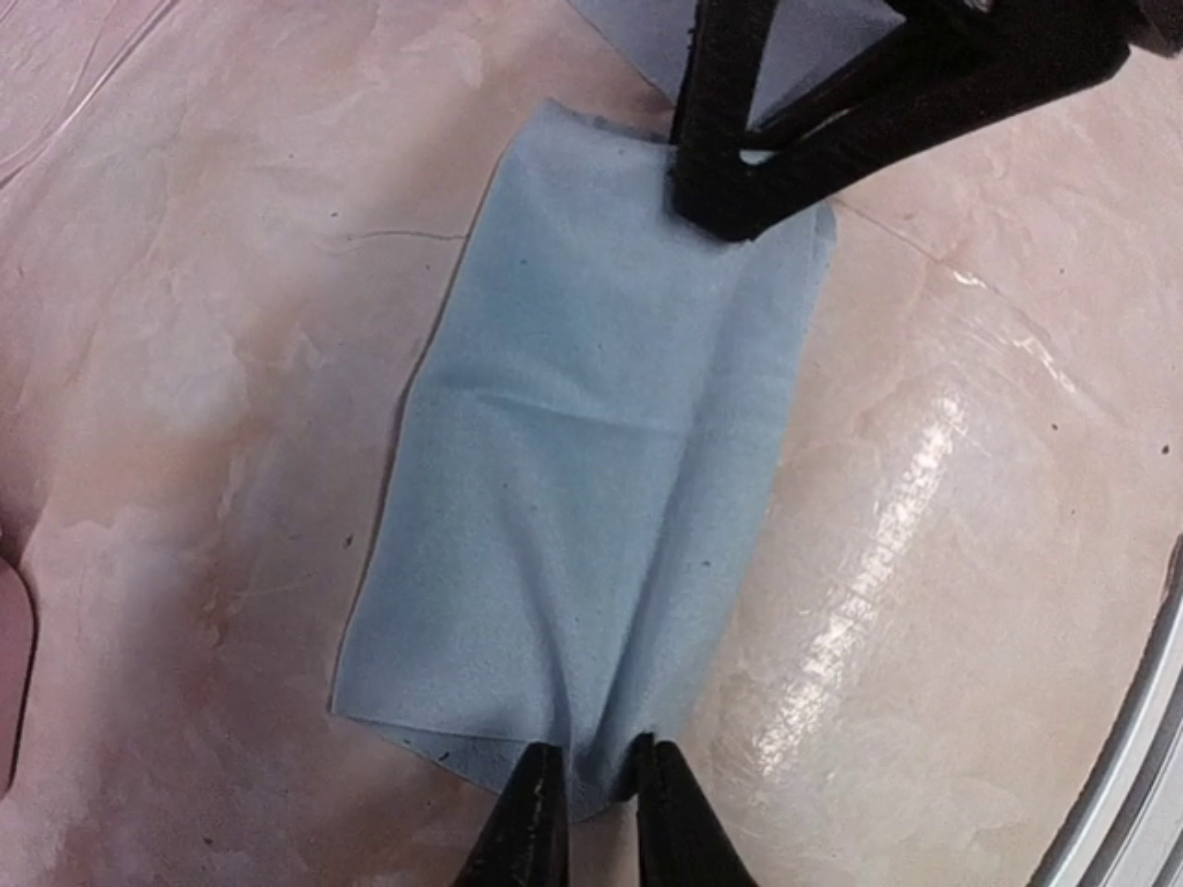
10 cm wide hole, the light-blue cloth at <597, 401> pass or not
Yes.
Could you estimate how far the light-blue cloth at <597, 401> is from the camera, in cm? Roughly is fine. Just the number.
12
